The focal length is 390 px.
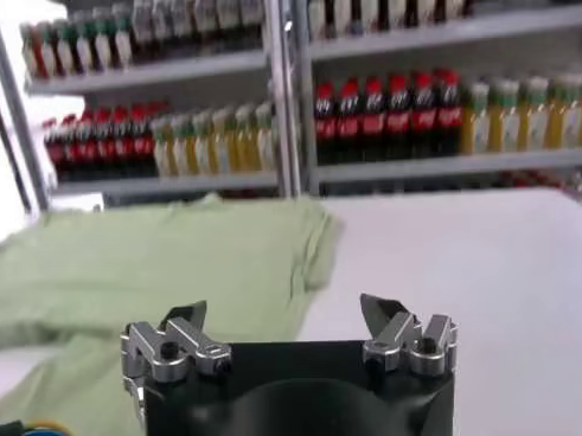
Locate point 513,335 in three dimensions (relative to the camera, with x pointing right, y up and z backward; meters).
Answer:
(0.157, -0.083, -0.281)

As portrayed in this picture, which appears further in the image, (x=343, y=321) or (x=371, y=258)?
(x=371, y=258)

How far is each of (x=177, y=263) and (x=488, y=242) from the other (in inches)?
12.53

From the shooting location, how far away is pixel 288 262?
0.397m

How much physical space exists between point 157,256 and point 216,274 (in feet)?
0.288

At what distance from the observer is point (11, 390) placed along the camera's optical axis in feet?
0.902

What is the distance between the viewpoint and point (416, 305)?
0.320 meters

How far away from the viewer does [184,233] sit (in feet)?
1.559

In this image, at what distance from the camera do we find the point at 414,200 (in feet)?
1.619

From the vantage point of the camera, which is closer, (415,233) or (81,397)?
(81,397)

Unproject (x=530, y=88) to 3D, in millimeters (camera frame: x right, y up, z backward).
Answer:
(504, 273, -846)

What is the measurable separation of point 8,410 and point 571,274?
0.446 m

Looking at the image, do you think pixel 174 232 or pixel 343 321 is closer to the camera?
pixel 343 321

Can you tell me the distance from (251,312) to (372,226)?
0.603ft

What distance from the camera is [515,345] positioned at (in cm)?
27.3

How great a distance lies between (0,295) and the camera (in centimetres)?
38.7

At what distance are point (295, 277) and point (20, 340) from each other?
24.8cm

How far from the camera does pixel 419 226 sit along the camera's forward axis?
0.436m

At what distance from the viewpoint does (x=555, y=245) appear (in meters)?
0.378

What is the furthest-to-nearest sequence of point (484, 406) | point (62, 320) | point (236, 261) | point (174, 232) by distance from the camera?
point (174, 232), point (236, 261), point (62, 320), point (484, 406)

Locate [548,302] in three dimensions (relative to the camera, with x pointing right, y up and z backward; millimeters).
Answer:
(198, -66, -309)

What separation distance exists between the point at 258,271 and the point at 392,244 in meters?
0.140

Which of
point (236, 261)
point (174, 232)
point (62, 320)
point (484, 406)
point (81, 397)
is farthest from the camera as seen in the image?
point (174, 232)
